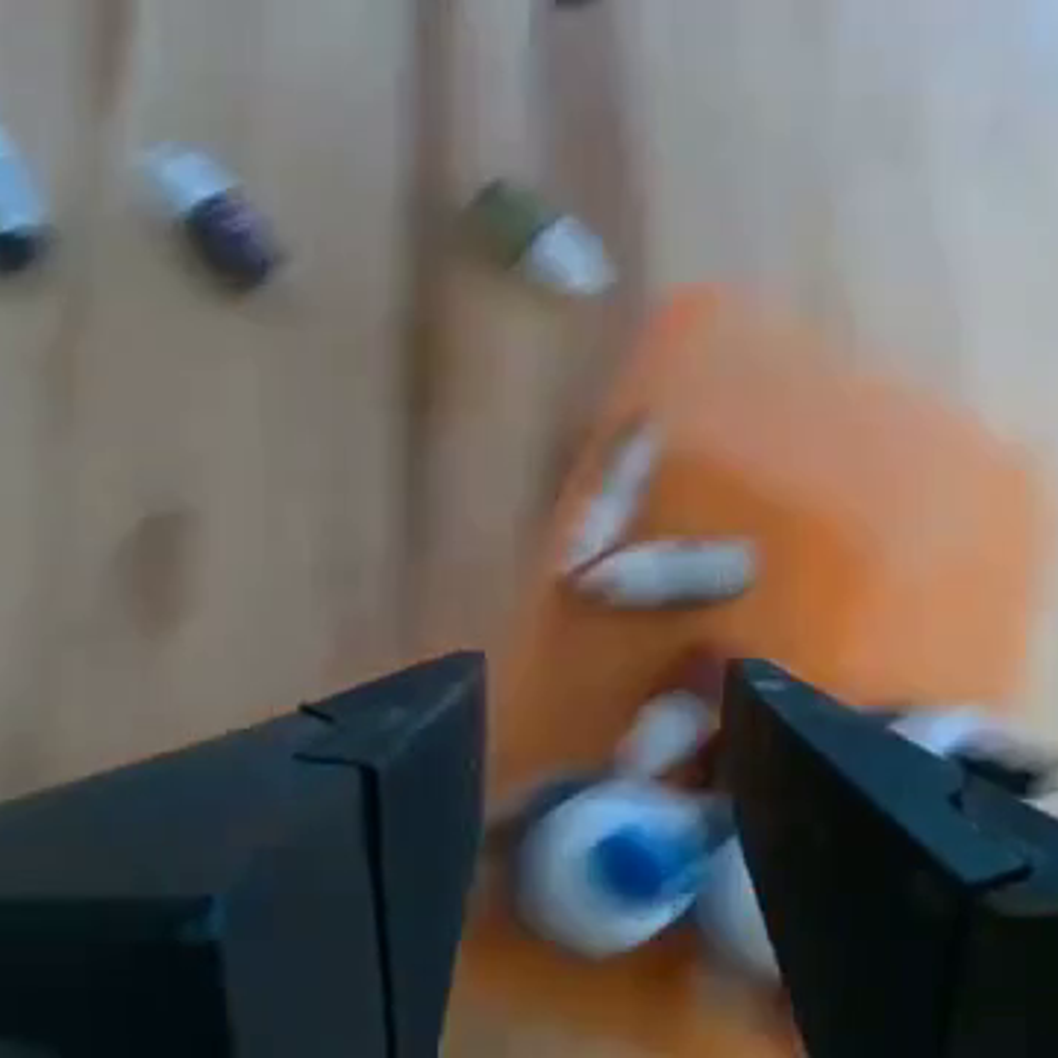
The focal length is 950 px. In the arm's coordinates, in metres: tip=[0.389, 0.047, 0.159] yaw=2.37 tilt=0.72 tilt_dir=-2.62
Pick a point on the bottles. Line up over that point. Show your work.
Bottles: at (630, 853)
Spot straight below the gripper: (427, 784)
Gap right in the picture ≈ 0.025 m
Gap up in the picture ≈ -0.018 m
Picture right, in the arm's axes = (cos(yaw), sin(yaw)) = (cos(2.37), sin(2.37)) = (-0.717, 0.697)
Picture up, in the arm's axes = (-sin(yaw), cos(yaw)) = (-0.697, -0.717)
Move = gap right * picture right + gap up * picture up = 0.025 * (-0.717, 0.697) + (-0.018) * (-0.697, -0.717) = (-0.005, 0.030) m
Target = tip + move = (0.389, 0.047) + (-0.005, 0.030) = (0.384, 0.077) m
Length of the move = sqrt((-0.005)^2 + 0.030^2) = 0.030 m
Lined up already (within 0.02 m)? 0.030 >= 0.02, so no
